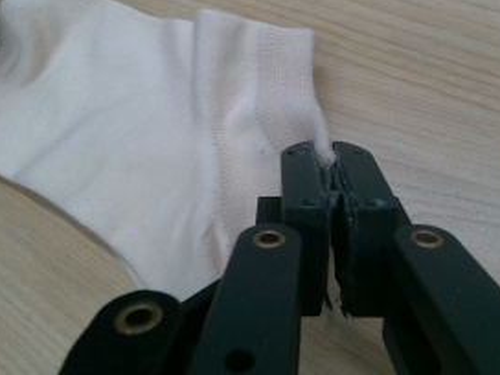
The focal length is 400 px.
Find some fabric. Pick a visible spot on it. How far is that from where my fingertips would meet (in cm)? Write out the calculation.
Where the fingertips would meet: at (323, 177), depth ≈ 11.2 cm
Fabric: at (131, 111), depth ≈ 15.0 cm
Ahead = object depth − fingertip depth = 15.0 − 11.2 = 3.8 cm
Right of the fingertips ≈ -6.9 cm
Down from the fingertips ≈ -2.3 cm
Total distance = √(ahead² + right² + down²) = √(3.8² + (-6.9)² + (-2.3)²) = 8.2 cm
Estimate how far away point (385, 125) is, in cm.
12.7
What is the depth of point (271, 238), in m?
0.071
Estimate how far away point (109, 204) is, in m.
0.134
